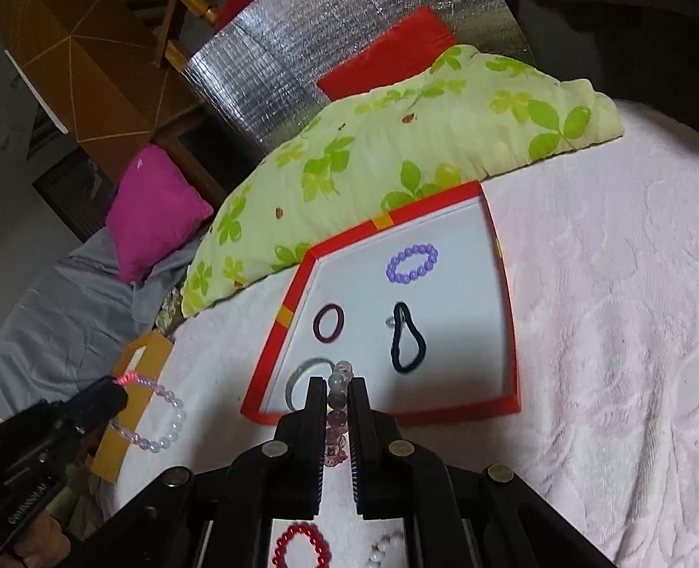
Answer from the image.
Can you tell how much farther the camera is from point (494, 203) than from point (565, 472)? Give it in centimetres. Approx. 21.4 cm
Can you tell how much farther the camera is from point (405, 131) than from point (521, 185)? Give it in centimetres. Approx. 5.2 cm
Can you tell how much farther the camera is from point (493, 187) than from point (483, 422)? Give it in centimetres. Approx. 17.9 cm
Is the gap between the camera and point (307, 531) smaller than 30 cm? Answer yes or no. Yes
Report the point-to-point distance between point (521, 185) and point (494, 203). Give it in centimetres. Approx. 4.8 cm
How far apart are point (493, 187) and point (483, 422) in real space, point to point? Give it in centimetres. Approx. 29.8 cm
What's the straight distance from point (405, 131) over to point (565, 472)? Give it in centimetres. Approx. 41.5 cm
